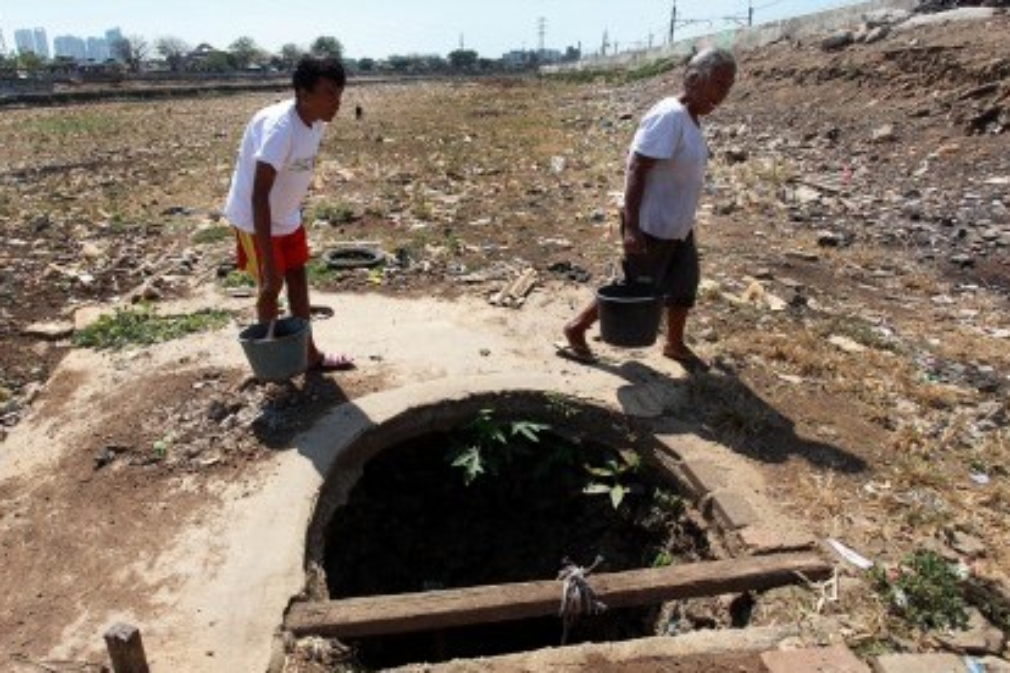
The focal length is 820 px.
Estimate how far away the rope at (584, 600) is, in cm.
280.5
